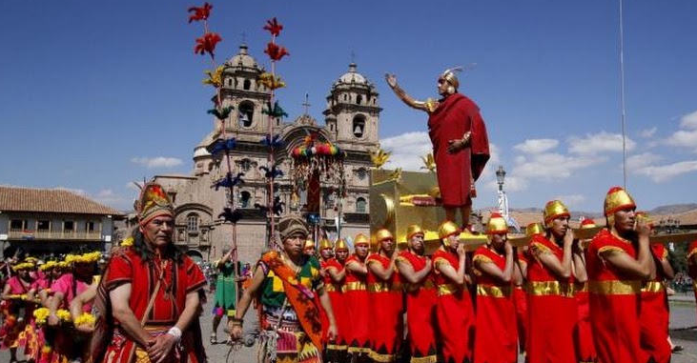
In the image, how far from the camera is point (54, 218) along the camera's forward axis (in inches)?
2017

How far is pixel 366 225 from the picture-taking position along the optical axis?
189 ft

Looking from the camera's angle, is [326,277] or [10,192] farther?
[10,192]

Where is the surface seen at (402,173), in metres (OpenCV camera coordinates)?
(0.87, -0.12, 9.41)

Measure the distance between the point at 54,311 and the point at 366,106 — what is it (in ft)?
180

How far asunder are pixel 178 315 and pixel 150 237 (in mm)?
589

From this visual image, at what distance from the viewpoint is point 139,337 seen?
13.0 ft

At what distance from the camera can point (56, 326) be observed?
20.6 ft

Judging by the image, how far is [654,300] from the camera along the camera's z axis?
229 inches

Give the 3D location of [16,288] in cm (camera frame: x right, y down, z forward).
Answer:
(-687, 222, 1260)

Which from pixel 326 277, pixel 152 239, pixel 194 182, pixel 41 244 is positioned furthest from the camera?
pixel 194 182

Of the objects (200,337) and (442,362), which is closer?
(200,337)

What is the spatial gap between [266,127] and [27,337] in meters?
46.1

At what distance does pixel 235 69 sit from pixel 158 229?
51.3 meters

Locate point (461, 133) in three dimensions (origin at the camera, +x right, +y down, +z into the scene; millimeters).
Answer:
(1529, -642, 7948)

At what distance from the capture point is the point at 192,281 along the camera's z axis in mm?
4386

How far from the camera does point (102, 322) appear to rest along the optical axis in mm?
4121

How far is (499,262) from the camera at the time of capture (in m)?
6.21

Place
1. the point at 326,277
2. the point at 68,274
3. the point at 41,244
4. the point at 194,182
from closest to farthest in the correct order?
the point at 68,274 → the point at 326,277 → the point at 41,244 → the point at 194,182

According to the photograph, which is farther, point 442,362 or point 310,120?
point 310,120

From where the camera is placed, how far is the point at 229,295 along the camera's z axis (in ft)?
44.1

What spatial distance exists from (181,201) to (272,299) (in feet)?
179

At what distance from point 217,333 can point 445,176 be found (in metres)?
9.13
